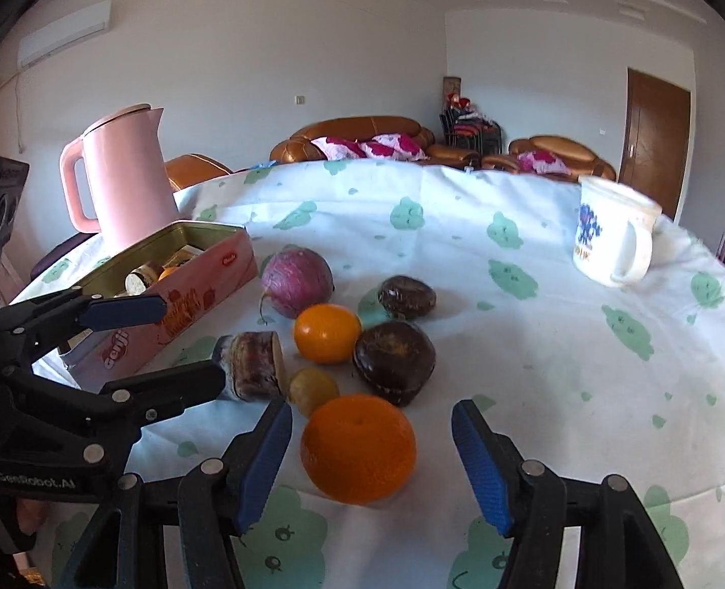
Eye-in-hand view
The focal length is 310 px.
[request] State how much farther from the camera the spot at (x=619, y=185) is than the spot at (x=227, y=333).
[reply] Close to 34mm.
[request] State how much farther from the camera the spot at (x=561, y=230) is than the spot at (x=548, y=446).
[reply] Close to 202mm.
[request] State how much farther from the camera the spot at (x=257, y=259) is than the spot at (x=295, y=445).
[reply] Close to 177mm.
